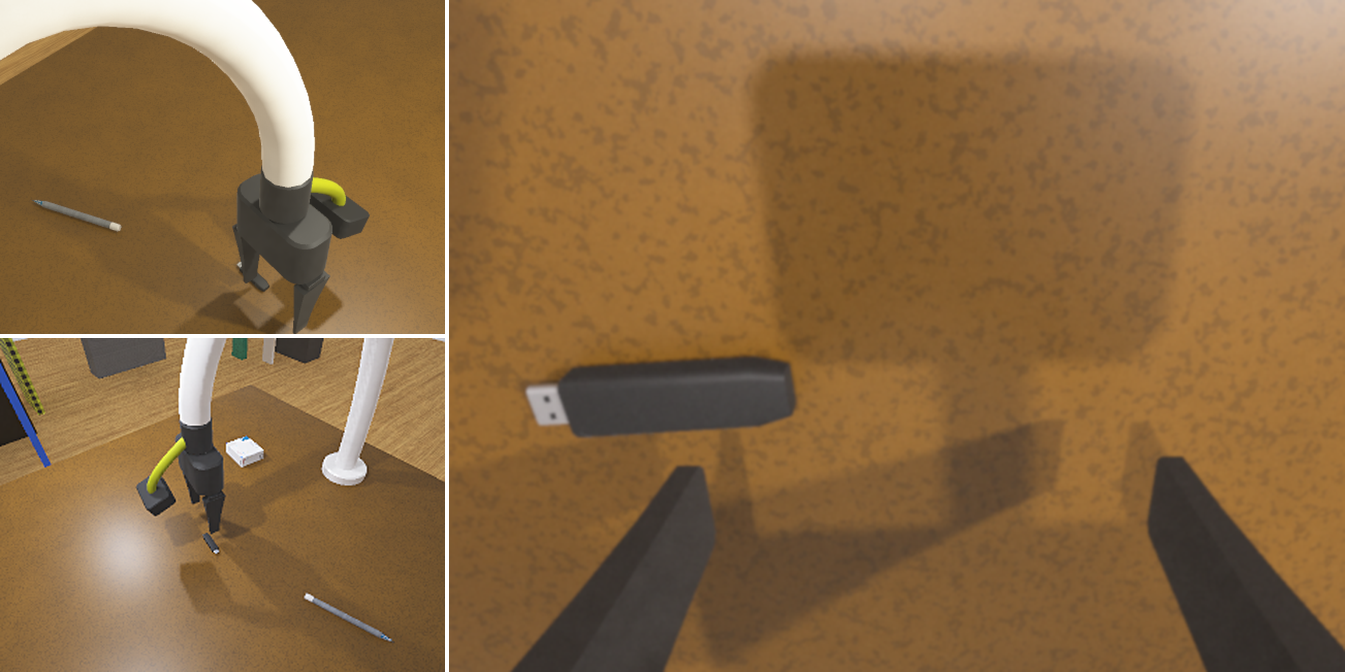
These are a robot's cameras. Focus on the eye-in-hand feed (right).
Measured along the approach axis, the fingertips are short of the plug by 1.1 centimeters.
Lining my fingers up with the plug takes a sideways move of 4.7 centimeters left.
